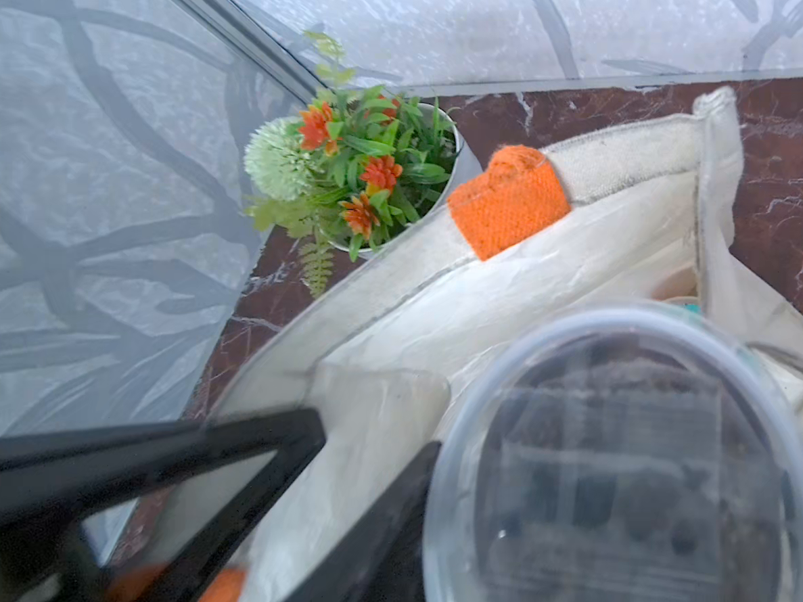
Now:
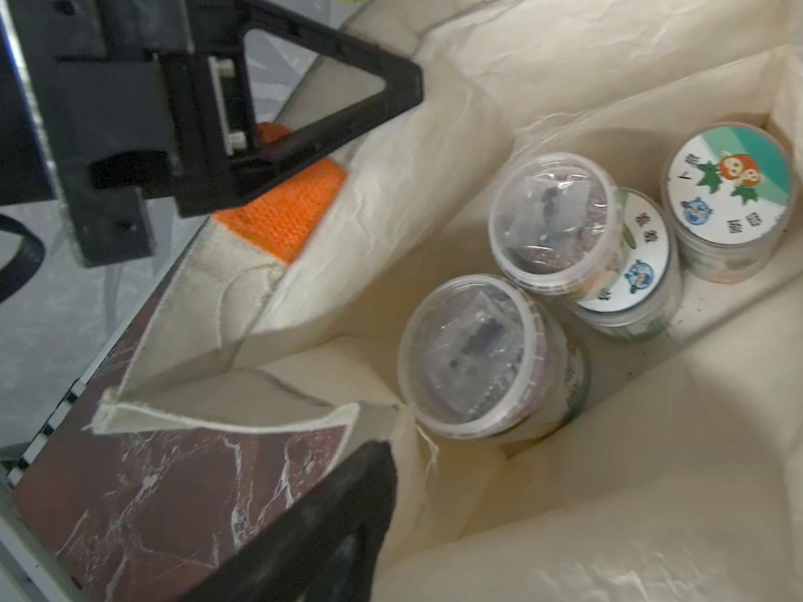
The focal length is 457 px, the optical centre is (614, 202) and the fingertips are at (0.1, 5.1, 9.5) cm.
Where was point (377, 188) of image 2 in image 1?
[289, 560]
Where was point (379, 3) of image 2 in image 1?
[252, 372]
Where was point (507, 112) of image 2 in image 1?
[435, 369]
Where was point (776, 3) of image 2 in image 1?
[689, 222]
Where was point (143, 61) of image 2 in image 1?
out of view
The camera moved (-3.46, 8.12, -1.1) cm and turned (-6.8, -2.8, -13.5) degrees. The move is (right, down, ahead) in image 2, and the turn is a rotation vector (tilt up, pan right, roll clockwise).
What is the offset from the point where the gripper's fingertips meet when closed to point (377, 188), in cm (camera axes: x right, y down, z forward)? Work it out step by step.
Same point in image 1: (289, 560)
Lens distortion: small, but non-square pixels can throw off triangulation
Depth ≈ 19.7 cm
Right of the camera = (x - centre x) * depth / focal length = (377 - 614) * 19.7 / 457 = -10.2 cm
Down from the camera = (y - centre y) * depth / focal length = (188 - 202) * 19.7 / 457 = -0.6 cm
From the fingertips = (right, down, depth) - fingertips = (-10.2, -0.6, 19.7) - (0.1, 5.1, 9.5) = (-10.3, -5.7, 10.2) cm
Is that point where the fingertips would close? no
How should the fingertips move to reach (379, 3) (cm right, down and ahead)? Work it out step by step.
Same point in image 1: (252, 372)
Lens distortion: small, but non-square pixels can throw off triangulation
Depth ≈ 17.8 cm
Right of the camera ≈ -9.2 cm
Down from the camera ≈ -7.2 cm
From the fingertips = (right, down, depth) - fingertips = (-9.2, -7.2, 17.8) - (0.1, 5.1, 9.5) = (-9.3, -12.3, 8.3) cm
Is that point where the fingertips would close? no
